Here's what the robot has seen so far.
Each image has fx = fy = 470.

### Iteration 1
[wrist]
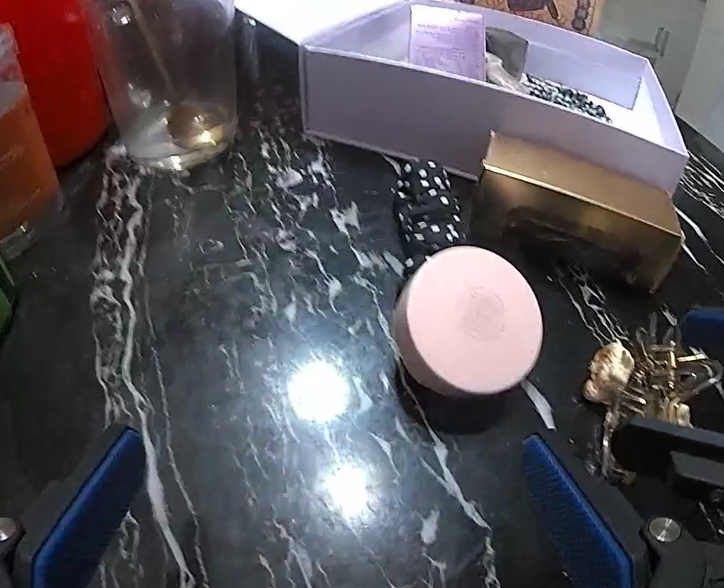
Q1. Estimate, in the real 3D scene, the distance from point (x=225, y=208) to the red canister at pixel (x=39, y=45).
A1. ~15.6 centimetres.

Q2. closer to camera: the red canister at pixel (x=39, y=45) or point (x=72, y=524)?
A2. Point (x=72, y=524).

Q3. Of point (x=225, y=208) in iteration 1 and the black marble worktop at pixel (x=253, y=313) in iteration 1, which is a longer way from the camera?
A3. Point (x=225, y=208) in iteration 1.

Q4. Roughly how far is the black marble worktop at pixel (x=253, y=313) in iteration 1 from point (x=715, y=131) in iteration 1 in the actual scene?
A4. ~187.4 centimetres.


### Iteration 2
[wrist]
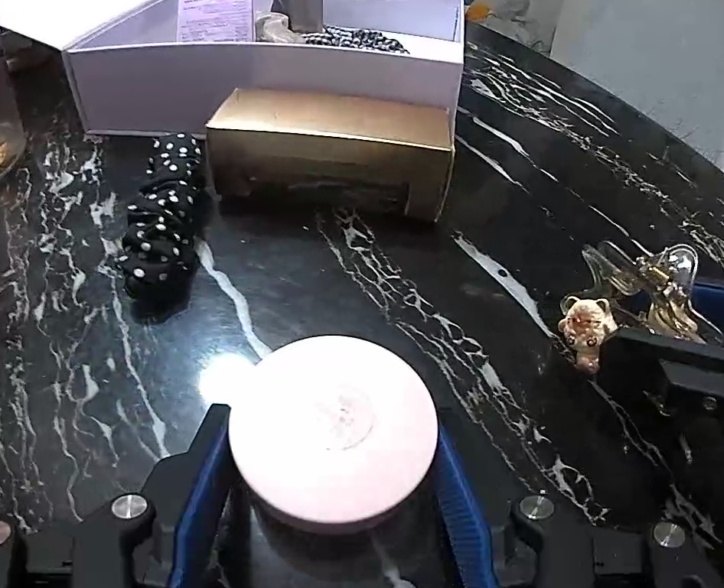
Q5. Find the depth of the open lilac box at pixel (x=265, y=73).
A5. ~20.5 centimetres.

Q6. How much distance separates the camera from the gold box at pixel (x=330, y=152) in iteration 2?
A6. ~17.9 centimetres.

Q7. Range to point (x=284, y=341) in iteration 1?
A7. ~17.3 centimetres.

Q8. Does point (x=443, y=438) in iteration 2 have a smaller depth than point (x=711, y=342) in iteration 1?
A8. Yep.

